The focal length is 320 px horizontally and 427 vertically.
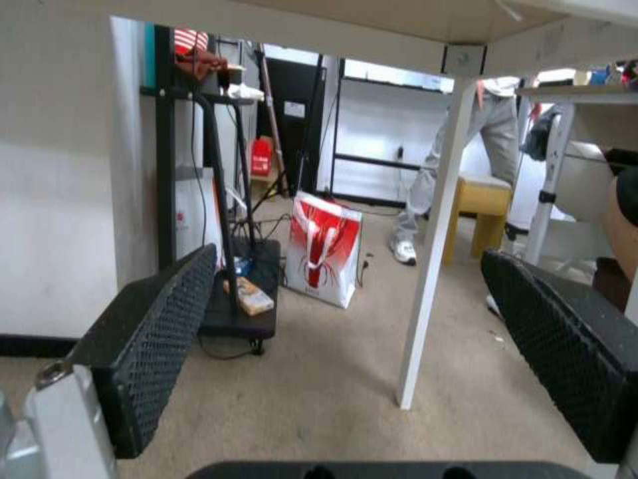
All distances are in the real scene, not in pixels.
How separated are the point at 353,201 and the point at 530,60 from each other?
251.3 cm

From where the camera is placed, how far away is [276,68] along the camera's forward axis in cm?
262.4

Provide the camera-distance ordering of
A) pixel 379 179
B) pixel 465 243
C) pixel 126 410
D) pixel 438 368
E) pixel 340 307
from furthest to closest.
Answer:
1. pixel 379 179
2. pixel 465 243
3. pixel 340 307
4. pixel 438 368
5. pixel 126 410

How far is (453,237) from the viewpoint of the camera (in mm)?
1963

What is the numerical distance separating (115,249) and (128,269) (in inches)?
3.55

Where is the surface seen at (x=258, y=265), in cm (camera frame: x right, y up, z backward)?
(-26.3, -8.0, -135.9)

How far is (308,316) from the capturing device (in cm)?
127.1

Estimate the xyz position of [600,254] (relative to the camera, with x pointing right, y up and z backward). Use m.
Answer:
(1.211, -0.045, -1.391)

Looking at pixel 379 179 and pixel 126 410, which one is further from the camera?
pixel 379 179

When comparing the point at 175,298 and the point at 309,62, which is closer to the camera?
the point at 175,298

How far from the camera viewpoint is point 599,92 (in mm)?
1043

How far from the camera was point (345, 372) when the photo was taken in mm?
1029

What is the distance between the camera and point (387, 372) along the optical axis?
1057 millimetres

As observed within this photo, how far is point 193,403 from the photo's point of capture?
840 mm

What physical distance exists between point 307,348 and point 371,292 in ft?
1.724

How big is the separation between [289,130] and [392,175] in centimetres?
98.0

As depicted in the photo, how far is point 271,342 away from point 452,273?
1.223 metres

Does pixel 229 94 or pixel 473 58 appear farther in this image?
pixel 229 94

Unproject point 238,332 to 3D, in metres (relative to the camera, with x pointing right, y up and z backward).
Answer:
(-0.257, -0.214, -0.997)

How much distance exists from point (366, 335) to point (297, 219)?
45.3cm

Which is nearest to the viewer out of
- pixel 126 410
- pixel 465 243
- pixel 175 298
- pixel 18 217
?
pixel 126 410

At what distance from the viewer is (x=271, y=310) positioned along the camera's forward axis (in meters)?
1.095

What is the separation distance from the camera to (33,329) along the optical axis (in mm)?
871
